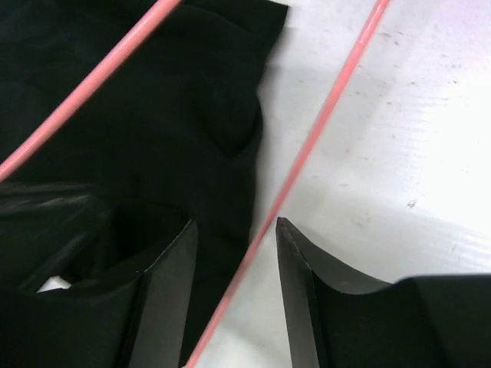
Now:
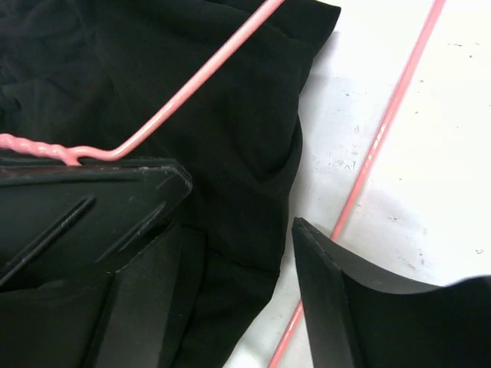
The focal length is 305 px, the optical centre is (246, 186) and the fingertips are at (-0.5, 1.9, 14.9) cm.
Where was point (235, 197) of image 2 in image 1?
[207, 172]
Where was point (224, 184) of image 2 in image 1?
[197, 161]
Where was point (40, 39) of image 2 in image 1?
[17, 44]
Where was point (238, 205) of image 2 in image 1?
[209, 179]
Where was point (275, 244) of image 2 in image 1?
[244, 214]
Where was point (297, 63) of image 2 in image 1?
[255, 54]
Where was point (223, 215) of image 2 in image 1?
[197, 189]
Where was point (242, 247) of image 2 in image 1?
[215, 217]
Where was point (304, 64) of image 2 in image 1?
[261, 55]
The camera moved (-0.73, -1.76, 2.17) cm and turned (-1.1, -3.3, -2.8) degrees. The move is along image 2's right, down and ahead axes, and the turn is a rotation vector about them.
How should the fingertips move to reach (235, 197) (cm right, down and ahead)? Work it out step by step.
In image 1: (207, 172)
Lens distortion: small
Without the rotation = (207, 172) rotated by (1.1, 3.3, 2.8) degrees = (226, 165)
Parallax in y = 165 − 197 = -32 px
Pixels from centre = 165 − 186 = -21 px
Depth = (focal length × move down − pixels from centre × move ahead) / parallax = (305 × (-1.76) − (-21) × 2.17) / (-32) = (-536.8 − (-45.57)) / (-32) = -491.23 / (-32) = 15.4 cm
Right of the camera = (x − centre x) × depth / focal length = (235 − 246) × 15.4 / 305 = -0.6 cm
Down from the camera = (y − centre y) × depth / focal length = (197 − 186) × 15.4 / 305 = 0.6 cm
From the fingertips = (right, down, depth) − fingertips = (-0.6, 0.6, 15.4) − (-0.5, 1.9, 14.9) = (-0.1, -1.3, 0.5) cm
Would closing now pinch that exact spot? maybe
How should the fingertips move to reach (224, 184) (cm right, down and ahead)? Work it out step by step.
In image 1: (197, 161)
Lens distortion: small
Without the rotation = (197, 161) rotated by (1.1, 3.3, 2.8) degrees = (216, 153)
Parallax in y = 153 − 184 = -31 px
Pixels from centre = 153 − 186 = -33 px
Depth = (focal length × move down − pixels from centre × move ahead) / parallax = (305 × (-1.76) − (-33) × 2.17) / (-31) = (-536.8 − (-71.61)) / (-31) = -465.19 / (-31) = 15.0 cm
Right of the camera = (x − centre x) × depth / focal length = (224 − 246) × 15.0 / 305 = -1.1 cm
Down from the camera = (y − centre y) × depth / focal length = (184 − 186) × 15.0 / 305 = -0.1 cm
From the fingertips = (right, down, depth) − fingertips = (-1.1, -0.1, 15.0) − (-0.5, 1.9, 14.9) = (-0.6, -2.0, 0.1) cm
Would closing now pinch that exact spot? no
